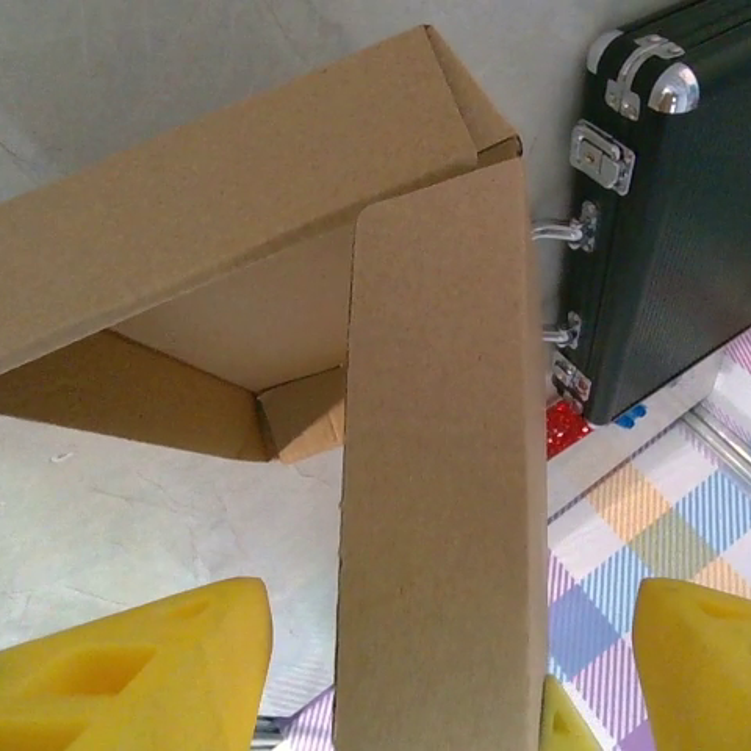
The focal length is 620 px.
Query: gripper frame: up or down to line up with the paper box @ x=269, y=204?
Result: The gripper should go up.
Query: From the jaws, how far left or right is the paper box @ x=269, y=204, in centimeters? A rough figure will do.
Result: It comes to 4 centimeters to the left.
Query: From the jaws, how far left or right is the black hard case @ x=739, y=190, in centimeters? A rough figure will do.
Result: It comes to 17 centimeters to the right.
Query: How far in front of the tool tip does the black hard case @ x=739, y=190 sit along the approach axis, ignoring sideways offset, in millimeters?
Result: Approx. 296 millimeters.
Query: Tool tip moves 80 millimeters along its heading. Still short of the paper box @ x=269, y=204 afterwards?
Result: no
